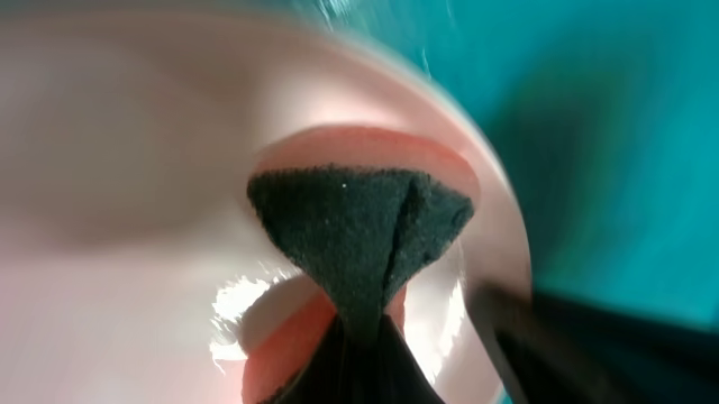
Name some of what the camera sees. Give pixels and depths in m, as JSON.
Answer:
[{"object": "dark sponge", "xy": [360, 229], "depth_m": 0.099}]

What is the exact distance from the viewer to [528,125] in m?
0.11

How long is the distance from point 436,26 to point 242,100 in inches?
2.09

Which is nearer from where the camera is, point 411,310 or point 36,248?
point 36,248

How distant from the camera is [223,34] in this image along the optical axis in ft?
0.26

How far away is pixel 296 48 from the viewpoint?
0.09 metres

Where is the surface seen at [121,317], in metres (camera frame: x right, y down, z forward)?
(-0.065, 0.031, 0.099)

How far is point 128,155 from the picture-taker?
8.4 cm

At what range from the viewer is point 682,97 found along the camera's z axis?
0.420 ft

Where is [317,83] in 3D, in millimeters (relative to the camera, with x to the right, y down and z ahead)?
(-11, -29, 89)

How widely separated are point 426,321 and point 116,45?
0.11 m

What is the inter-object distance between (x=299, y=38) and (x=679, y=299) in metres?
0.21

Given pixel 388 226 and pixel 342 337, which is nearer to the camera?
pixel 342 337

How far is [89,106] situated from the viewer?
0.08 metres

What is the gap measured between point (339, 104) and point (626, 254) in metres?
0.14

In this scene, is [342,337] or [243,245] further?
[243,245]

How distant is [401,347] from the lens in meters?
0.07

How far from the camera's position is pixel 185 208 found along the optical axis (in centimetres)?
9.4
